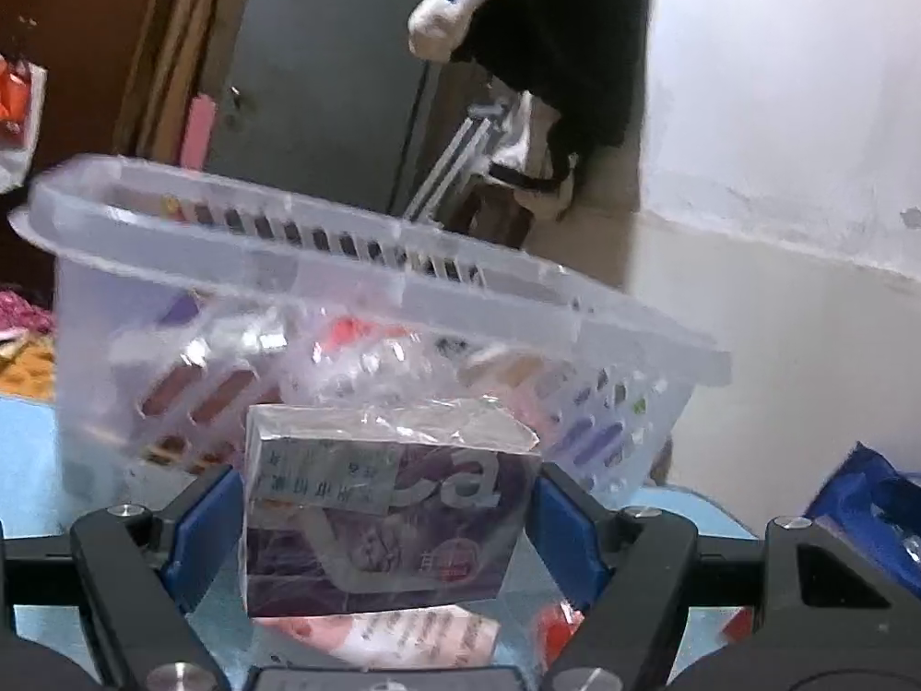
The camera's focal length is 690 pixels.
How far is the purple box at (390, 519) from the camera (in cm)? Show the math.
Physical size ≈ 4.3 cm
Endpoints: (388, 410), (393, 609)
Size in pixels = sqrt((393 - 388)^2 + (609 - 410)^2) = 199 px
Depth = focal length * physical size / size in pixels = 690 * 4.3 / 199 = 14.9 cm
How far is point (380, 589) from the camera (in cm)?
13.3
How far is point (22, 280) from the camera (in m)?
2.122
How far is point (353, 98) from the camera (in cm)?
259.1
